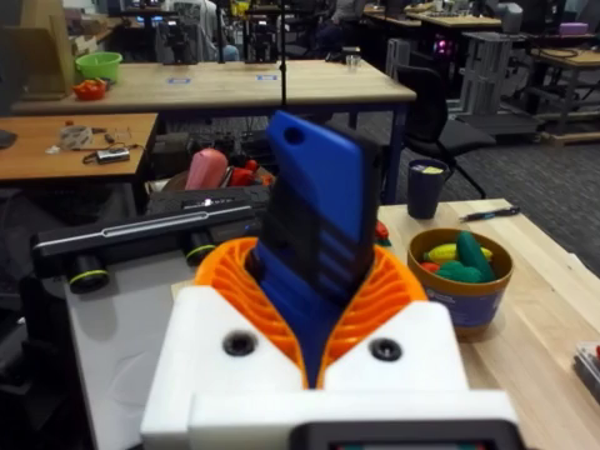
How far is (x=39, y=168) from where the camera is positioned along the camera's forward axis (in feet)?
4.49

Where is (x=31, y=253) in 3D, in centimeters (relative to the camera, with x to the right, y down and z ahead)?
(-13.5, 1.4, 23.0)

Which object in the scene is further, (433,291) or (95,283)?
(433,291)

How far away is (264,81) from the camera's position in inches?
92.30

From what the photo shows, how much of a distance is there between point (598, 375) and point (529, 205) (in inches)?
94.82

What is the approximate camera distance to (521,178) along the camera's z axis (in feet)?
10.08

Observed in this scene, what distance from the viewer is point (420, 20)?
13.341 ft

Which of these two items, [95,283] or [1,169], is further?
[1,169]

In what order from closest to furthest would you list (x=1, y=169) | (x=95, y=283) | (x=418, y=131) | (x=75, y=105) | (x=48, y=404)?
1. (x=95, y=283)
2. (x=48, y=404)
3. (x=1, y=169)
4. (x=75, y=105)
5. (x=418, y=131)

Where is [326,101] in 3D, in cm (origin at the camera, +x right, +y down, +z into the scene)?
(12.1, -55.5, 205.2)

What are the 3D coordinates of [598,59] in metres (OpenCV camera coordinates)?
(2.258, -1.257, 3.437)

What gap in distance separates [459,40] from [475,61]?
1.070ft

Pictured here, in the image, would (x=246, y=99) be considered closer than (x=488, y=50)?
Yes

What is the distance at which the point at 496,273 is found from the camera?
641 mm

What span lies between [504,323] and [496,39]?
3.56 m

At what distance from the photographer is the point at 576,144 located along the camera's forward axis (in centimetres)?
365.9

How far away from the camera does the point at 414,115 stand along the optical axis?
7.847ft

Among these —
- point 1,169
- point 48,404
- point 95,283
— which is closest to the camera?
point 95,283

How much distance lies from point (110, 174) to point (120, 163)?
0.274 feet

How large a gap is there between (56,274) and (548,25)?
14.779ft

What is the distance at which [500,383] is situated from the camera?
1.819ft

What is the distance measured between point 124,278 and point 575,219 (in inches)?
112.55

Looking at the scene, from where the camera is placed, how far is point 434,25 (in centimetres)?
391.7
